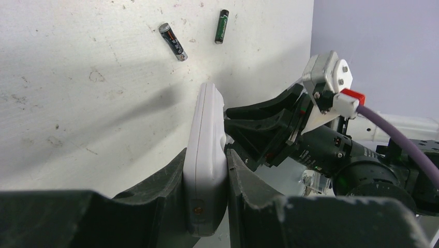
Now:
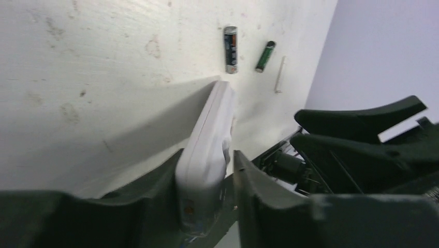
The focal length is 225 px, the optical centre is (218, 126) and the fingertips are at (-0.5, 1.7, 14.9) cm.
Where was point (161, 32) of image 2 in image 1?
[97, 62]
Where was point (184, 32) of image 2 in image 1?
[118, 51]
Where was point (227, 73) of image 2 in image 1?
[179, 61]
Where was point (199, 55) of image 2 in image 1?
[142, 60]
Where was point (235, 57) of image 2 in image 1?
[178, 47]
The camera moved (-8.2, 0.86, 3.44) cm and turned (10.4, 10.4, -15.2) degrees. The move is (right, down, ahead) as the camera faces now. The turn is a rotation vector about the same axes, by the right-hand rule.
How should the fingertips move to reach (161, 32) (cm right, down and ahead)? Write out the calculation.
Match in image 1: (97, 62)
Lens distortion: small
Without the rotation = (97, 62) rotated by (-10.4, -10.4, 15.2) degrees = (65, 63)
Parallax in x = 65 − 161 = -96 px
Pixels from centre = 65 − 218 = -153 px
Depth = (focal length × move right − pixels from centre × move ahead) ÷ parallax = (225 × (-8.2) − (-153) × 3.44) ÷ (-96) = (-1845 − (-526.32)) ÷ (-96) = -1318.68 ÷ (-96) = 13.7 cm
Right of the camera = (x − centre x) × depth ÷ focal length = (161 − 218) × 13.7 ÷ 225 = -3.5 cm
Down from the camera = (y − centre y) × depth ÷ focal length = (32 − 126) × 13.7 ÷ 225 = -5.7 cm
Offset = (right, down, depth) − fingertips = (-3.5, -5.7, 13.7) − (-0.5, 1.7, 14.9) = (-3.0, -7.4, -1.2) cm
Between the fingers? no
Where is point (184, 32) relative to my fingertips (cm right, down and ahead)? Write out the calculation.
Match in image 1: (118, 51)
Lens distortion: small
Without the rotation = (118, 51) rotated by (-10.4, -10.4, 15.2) degrees = (92, 60)
Parallax in x = 92 − 184 = -92 px
Pixels from centre = 92 − 218 = -126 px
Depth = (focal length × move right − pixels from centre × move ahead) ÷ parallax = (225 × (-8.2) − (-126) × 3.44) ÷ (-92) = (-1845 − (-433.44)) ÷ (-92) = -1411.56 ÷ (-92) = 15.3 cm
Right of the camera = (x − centre x) × depth ÷ focal length = (184 − 218) × 15.3 ÷ 225 = -2.3 cm
Down from the camera = (y − centre y) × depth ÷ focal length = (32 − 126) × 15.3 ÷ 225 = -6.4 cm
Offset = (right, down, depth) − fingertips = (-2.3, -6.4, 15.3) − (-0.5, 1.7, 14.9) = (-1.8, -8.1, 0.4) cm
Between the fingers? no
